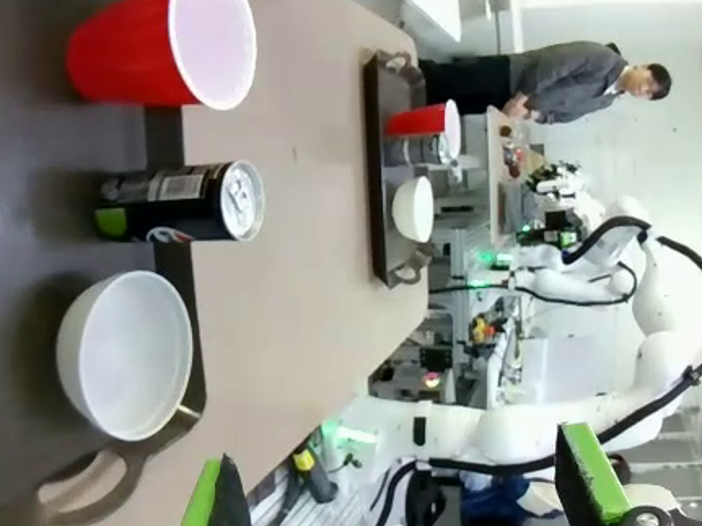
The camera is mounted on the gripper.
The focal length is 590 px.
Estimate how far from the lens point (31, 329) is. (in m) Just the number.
0.354
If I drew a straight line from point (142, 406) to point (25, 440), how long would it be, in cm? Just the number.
9.2
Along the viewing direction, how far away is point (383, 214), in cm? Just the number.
91.3
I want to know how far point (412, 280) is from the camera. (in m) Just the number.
1.075
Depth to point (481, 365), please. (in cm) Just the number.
284.6
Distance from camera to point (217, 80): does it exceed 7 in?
yes
